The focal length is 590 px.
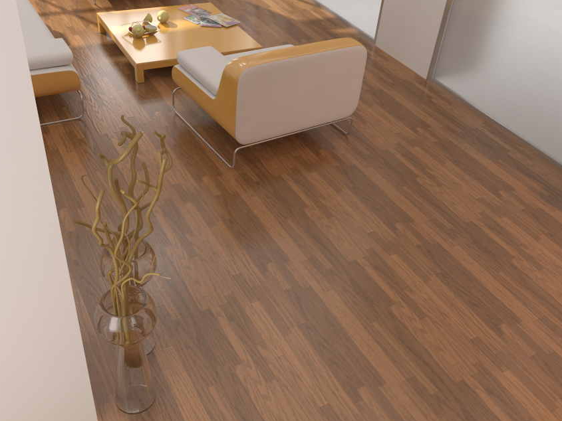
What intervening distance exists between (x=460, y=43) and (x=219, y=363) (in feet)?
10.3

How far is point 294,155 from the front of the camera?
370 cm

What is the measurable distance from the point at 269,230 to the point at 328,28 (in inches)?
117

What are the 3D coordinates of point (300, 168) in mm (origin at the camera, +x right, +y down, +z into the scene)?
(121, -252, 3583)

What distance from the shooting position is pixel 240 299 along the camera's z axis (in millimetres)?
2699

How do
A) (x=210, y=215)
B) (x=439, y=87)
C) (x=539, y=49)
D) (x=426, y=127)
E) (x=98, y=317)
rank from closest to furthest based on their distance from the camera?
(x=98, y=317)
(x=210, y=215)
(x=539, y=49)
(x=426, y=127)
(x=439, y=87)

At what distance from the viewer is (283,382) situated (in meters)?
2.36

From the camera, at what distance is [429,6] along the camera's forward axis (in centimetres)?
453

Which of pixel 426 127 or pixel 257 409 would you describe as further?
pixel 426 127

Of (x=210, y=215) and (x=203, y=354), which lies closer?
(x=203, y=354)

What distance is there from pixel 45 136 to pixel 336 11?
3.17 meters

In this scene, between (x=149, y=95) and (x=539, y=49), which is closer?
(x=539, y=49)

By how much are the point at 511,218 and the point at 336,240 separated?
1082 mm

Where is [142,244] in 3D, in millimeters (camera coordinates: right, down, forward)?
(-515, 125, 2201)

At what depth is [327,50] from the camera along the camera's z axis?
3.38 meters

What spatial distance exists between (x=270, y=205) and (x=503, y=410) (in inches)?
61.7

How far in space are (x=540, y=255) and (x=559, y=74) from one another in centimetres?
130

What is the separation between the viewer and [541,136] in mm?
3935

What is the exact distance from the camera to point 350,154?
3764 millimetres

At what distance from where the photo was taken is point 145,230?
3.02 m

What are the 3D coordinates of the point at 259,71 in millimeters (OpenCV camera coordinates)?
(-117, -745, 3172)

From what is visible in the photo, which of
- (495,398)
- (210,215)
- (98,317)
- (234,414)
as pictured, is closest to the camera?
(98,317)

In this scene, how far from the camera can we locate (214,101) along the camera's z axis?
3431 mm
